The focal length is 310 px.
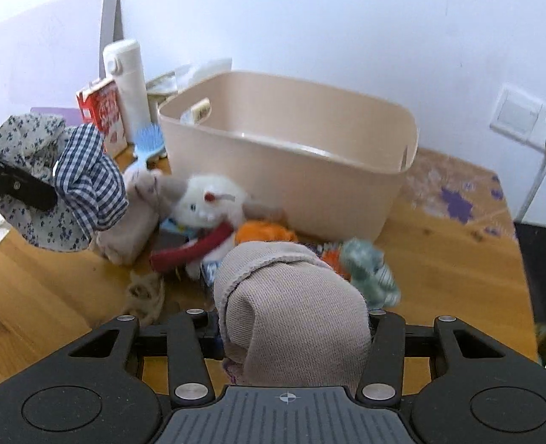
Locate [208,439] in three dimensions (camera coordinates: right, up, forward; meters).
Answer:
(-0.011, -0.037, 0.044)

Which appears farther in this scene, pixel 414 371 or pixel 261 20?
pixel 261 20

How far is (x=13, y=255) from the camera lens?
0.338m

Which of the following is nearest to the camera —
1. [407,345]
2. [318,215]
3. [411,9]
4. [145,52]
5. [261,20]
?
[407,345]

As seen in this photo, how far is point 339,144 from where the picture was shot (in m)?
0.470

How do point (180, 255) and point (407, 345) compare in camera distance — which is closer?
point (407, 345)

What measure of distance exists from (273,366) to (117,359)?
4.6cm

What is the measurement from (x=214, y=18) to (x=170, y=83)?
15.3cm

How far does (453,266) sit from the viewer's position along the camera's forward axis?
35.0cm

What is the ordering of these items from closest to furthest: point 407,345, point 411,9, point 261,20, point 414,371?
point 407,345, point 414,371, point 411,9, point 261,20

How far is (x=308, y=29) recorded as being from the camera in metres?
0.480

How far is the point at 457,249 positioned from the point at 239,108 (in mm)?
392

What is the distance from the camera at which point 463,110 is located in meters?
0.470

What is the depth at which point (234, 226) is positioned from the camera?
324mm

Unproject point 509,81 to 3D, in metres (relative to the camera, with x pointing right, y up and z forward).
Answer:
(0.405, 0.246, 0.397)

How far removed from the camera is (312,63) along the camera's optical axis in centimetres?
52.2

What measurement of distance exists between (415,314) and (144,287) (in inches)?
10.88

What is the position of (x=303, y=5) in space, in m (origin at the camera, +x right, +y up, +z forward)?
(0.049, 0.371, 0.451)

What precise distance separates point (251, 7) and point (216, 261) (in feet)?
1.531

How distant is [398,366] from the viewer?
65 millimetres

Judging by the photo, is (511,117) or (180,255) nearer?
(180,255)

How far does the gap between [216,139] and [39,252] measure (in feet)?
0.955

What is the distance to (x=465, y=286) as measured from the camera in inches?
12.95
